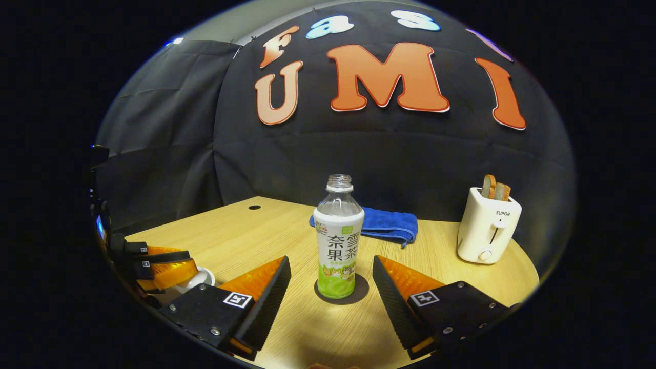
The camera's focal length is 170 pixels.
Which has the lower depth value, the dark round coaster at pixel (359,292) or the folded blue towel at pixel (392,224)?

The dark round coaster.

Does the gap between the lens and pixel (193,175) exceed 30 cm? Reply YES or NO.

YES.

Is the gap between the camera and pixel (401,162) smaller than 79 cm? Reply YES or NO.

YES.

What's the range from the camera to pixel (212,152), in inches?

About 27.5 in.

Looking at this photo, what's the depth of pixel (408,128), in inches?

About 12.9 in.

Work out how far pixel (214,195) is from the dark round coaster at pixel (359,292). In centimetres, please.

About 92.8 cm.

